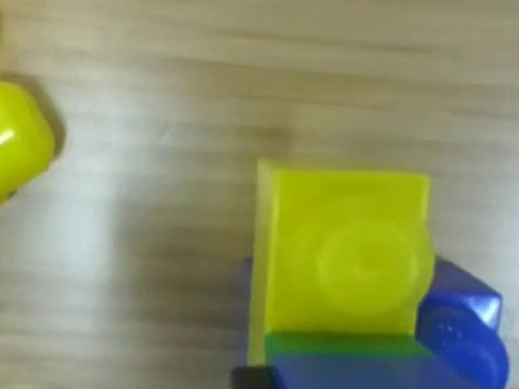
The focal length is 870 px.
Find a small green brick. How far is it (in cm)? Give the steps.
Position in the image: (282, 344)
Edges: (265, 348), (416, 342)
Apparent size = √((416 − 265)² + (348 − 342)²) = 151 px
Real size ≈ 3.1 cm
Depth = focal length × real size / apparent size = 870 × 3.1 / 151 = 17.9 cm
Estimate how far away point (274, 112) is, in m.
0.24
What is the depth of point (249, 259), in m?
0.25
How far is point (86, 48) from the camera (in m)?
0.23
